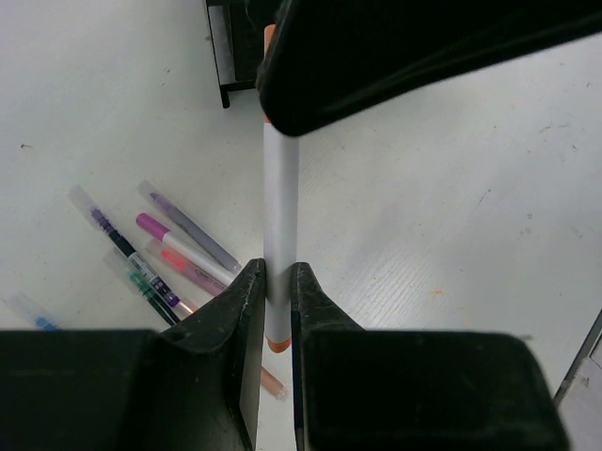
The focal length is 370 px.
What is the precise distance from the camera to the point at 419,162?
14.70 inches

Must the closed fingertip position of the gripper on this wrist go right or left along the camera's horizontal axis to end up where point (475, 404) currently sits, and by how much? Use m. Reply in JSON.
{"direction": "right", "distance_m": 0.020}

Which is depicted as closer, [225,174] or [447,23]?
[447,23]

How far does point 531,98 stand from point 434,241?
0.205m

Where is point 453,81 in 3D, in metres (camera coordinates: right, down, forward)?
(0.173, -0.160, 0.397)

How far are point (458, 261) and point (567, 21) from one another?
1.062 ft

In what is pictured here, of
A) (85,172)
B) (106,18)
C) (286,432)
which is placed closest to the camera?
(286,432)

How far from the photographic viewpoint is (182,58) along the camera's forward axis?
37.3 centimetres

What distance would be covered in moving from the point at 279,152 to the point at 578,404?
38.6 centimetres

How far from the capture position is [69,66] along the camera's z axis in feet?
1.181

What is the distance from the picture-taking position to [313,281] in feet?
0.393

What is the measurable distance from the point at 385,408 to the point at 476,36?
6.5 cm

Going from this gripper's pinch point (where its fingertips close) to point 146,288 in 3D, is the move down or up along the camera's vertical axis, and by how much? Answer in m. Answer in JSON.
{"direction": "down", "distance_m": 0.035}

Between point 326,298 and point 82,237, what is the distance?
0.981 feet

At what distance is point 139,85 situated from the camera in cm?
36.2

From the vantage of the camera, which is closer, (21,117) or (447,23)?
(447,23)

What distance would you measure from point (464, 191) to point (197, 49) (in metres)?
0.308

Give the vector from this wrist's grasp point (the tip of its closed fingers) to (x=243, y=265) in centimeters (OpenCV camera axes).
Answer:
(-4.1, 1.6, 18.6)

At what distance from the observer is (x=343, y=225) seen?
13.87 inches

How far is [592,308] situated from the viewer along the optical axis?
35.6 centimetres

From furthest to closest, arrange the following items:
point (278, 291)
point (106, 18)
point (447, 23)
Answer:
point (106, 18) → point (278, 291) → point (447, 23)

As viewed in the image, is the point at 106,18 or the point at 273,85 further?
the point at 106,18

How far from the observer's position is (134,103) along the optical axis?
1.174ft

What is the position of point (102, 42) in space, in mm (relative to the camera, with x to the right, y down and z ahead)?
(-194, -188, 368)

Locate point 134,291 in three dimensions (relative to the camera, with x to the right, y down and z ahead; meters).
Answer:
(-0.140, 0.055, 0.321)

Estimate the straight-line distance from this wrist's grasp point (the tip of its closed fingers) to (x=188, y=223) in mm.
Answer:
204

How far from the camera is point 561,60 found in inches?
16.34
